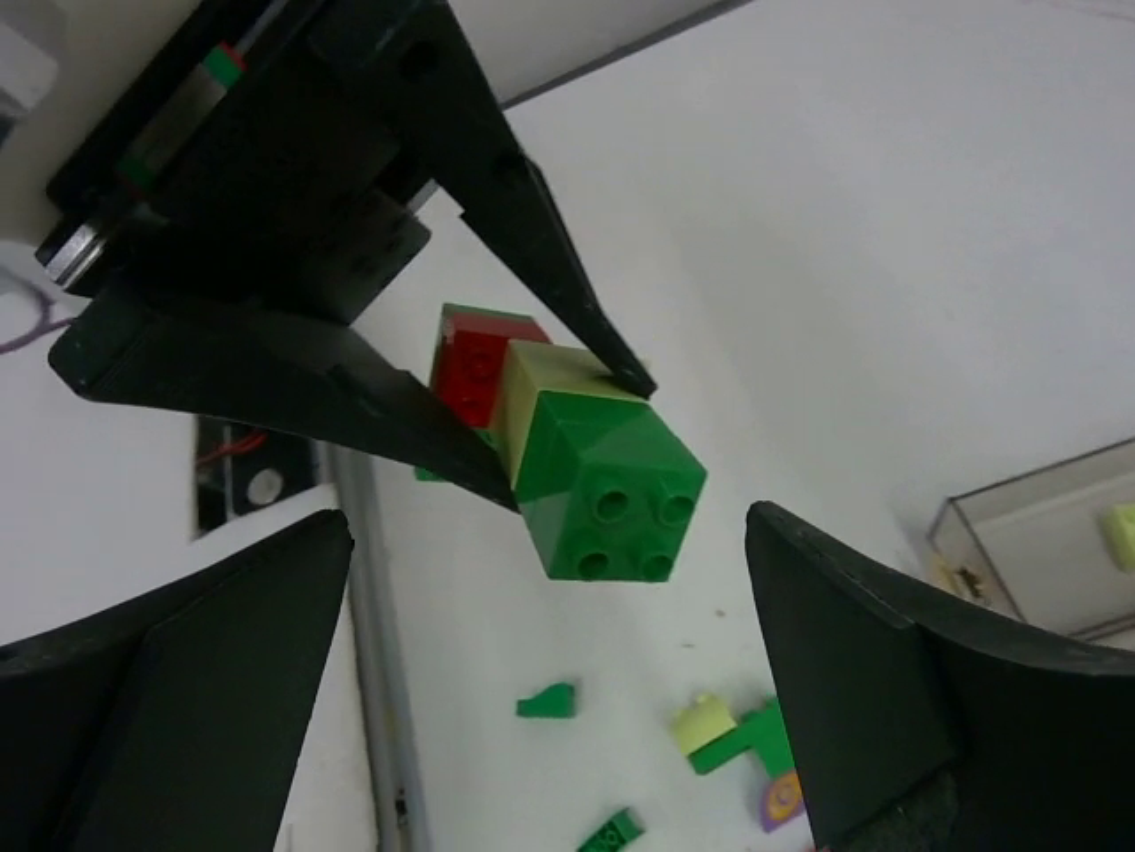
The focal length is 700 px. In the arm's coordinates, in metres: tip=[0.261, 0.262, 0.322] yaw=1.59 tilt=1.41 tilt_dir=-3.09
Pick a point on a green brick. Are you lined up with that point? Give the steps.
Green brick: pixel (609, 487)
Where the gripper would land if lowered vertically: (558, 538)
Offset right in the picture ≈ 0.014 m
Offset up in the picture ≈ 0.008 m
Picture right, in the arm's axes = (cos(yaw), sin(yaw)) = (cos(1.59), sin(1.59)) = (-0.019, 1.000)
Picture up, in the arm's axes = (-sin(yaw), cos(yaw)) = (-1.000, -0.019)
Move = offset right × picture right + offset up × picture up = 0.014 × (-0.019, 1.000) + 0.008 × (-1.000, -0.019) = (-0.008, 0.014) m
Goal = tip + move = (0.261, 0.262) + (-0.008, 0.014) = (0.253, 0.276) m
Length of the move = √((-0.008)² + 0.014²) = 0.016 m
Lined up (within 0.02 m)? 0.016 < 0.02, so yes
